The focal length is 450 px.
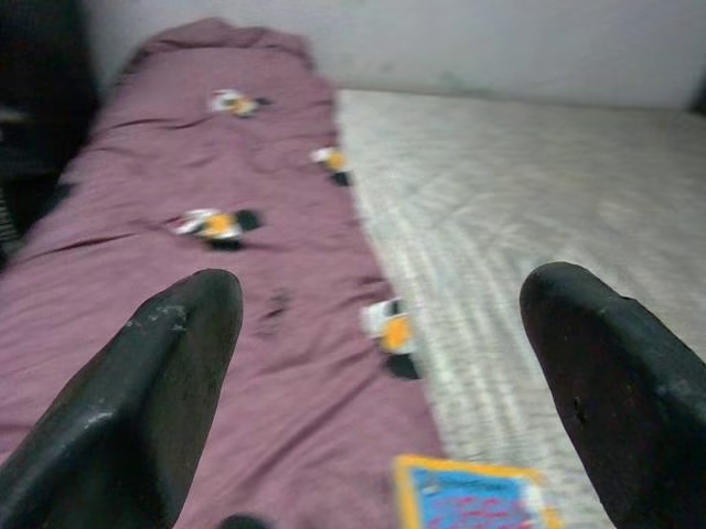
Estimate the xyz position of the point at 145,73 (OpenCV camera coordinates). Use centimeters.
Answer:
(-46.1, -42.4, 98.1)

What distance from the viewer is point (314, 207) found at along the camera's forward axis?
0.730 metres

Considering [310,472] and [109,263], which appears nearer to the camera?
[310,472]

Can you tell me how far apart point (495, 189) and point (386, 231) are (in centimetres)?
29.3

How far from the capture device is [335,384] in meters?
0.459

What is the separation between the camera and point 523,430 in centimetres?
46.9

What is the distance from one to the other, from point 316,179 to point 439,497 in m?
0.567

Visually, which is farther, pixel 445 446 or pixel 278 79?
pixel 278 79

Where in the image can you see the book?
(470,497)

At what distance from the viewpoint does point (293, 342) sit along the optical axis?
49.7cm

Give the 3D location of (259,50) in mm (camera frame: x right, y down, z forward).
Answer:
(-233, -528, 1093)

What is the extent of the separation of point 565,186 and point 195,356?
99.1 centimetres

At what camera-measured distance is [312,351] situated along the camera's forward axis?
489 mm

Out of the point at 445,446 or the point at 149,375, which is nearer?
the point at 149,375

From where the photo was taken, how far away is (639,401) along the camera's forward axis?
6.2 cm

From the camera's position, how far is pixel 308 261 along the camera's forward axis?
2.021 feet

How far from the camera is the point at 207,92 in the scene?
0.967 metres

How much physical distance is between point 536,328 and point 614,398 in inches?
1.14
